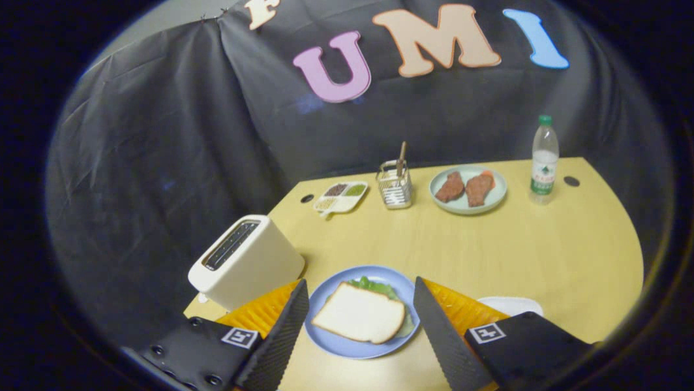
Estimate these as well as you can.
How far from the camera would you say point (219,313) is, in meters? 0.403
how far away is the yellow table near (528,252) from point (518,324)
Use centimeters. 36.0
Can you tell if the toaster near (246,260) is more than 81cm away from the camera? No.
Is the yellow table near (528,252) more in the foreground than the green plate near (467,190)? Yes.
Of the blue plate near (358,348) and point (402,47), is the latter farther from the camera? Yes.
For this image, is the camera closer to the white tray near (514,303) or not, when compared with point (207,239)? Yes.
